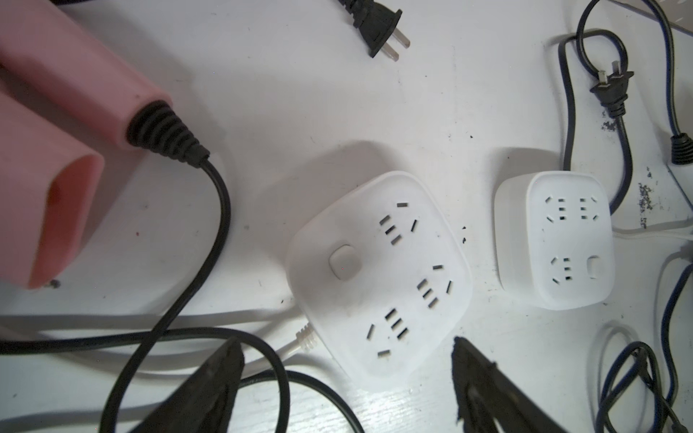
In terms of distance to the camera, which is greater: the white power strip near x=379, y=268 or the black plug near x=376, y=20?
The black plug
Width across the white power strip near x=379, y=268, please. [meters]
0.096m
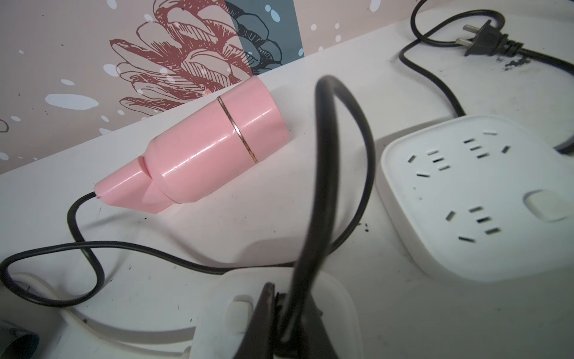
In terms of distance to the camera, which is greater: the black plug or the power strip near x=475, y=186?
The black plug
